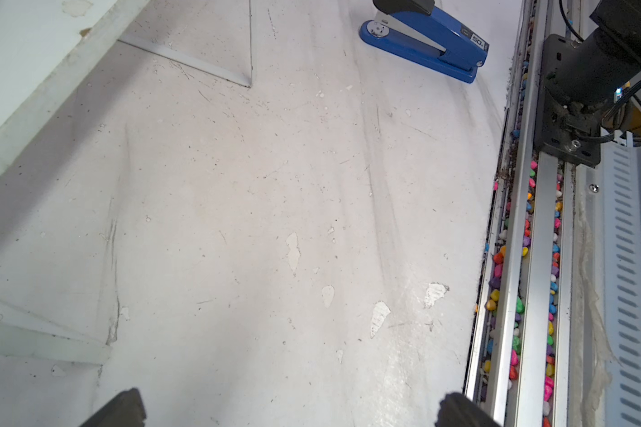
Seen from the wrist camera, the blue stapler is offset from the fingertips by 14.2 cm right.
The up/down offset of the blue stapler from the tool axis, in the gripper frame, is 13.2 cm up.
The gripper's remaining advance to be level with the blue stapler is 37.2 cm.
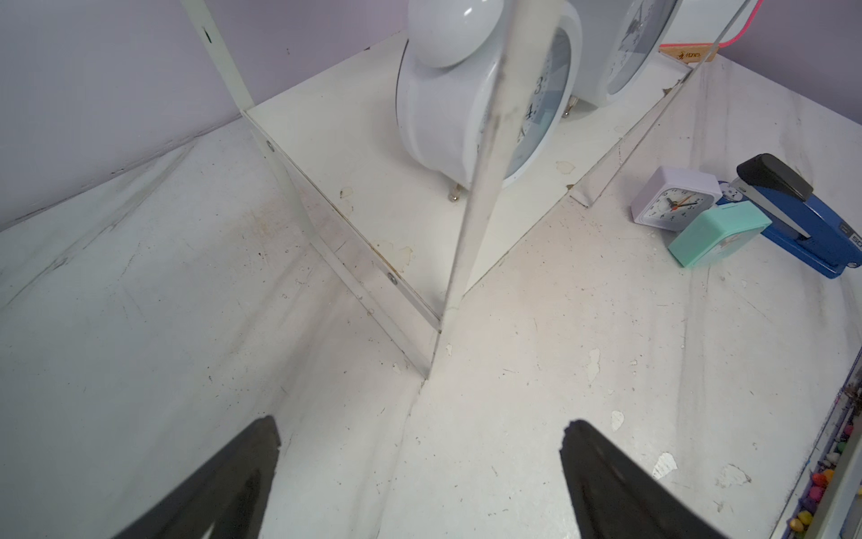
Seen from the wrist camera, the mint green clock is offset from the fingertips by 30.1 cm right.
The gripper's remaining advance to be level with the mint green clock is 22.2 cm.
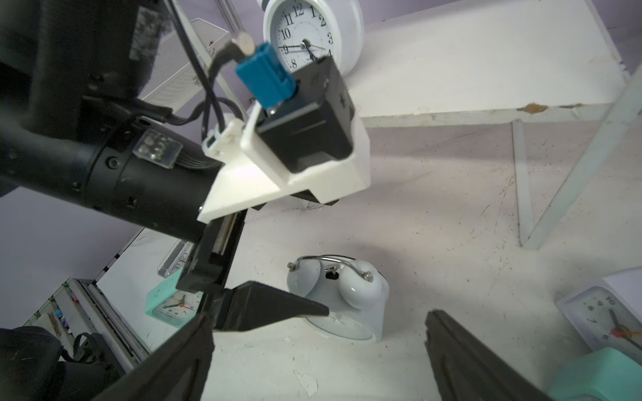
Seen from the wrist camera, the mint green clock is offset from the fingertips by 19.6 cm left.
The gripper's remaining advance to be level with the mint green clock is 14.2 cm.
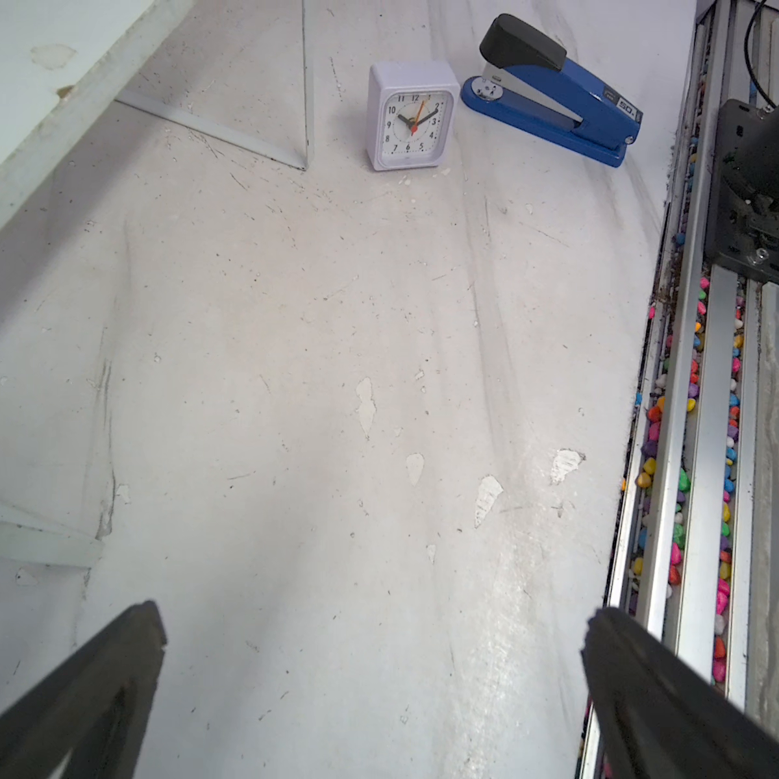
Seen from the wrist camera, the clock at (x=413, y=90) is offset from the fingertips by 2.3 cm right.
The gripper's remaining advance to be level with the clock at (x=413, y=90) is 29.3 cm.
